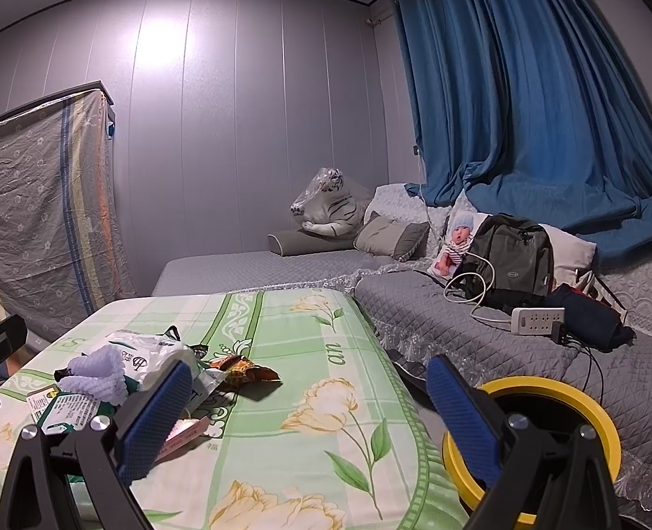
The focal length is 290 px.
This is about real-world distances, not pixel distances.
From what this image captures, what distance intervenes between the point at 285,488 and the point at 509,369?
0.702 metres

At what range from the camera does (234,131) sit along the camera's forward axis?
192.7 centimetres

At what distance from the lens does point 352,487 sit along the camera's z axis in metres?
0.199

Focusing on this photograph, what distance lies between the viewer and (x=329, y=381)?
370 mm

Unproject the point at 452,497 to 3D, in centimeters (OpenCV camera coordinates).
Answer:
(11.9, 20.6, 18.1)

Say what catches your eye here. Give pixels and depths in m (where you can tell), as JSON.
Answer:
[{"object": "grey quilted sofa", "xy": [473, 326], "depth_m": 0.806}, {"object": "orange snack wrapper", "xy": [242, 366], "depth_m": 0.345}, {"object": "plush tiger", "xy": [332, 208], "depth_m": 2.146}, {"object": "backpack", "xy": [511, 259], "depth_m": 0.976}, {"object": "yellow-rimmed bin", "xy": [548, 406]}]

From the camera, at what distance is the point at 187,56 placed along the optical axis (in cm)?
161.3

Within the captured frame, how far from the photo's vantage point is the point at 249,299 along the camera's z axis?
27.48 inches

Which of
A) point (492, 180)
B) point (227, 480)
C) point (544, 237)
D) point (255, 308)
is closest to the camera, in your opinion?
point (227, 480)

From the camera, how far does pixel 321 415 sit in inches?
11.75

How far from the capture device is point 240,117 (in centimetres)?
192.4

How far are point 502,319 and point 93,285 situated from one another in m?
1.876

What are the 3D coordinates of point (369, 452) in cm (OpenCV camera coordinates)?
(4.5, 18.2, 24.1)

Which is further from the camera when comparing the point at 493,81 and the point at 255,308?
the point at 493,81

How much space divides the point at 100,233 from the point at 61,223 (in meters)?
0.262

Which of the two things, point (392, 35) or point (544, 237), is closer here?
point (544, 237)

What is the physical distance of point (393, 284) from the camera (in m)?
1.237

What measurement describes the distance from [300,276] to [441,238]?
855 mm
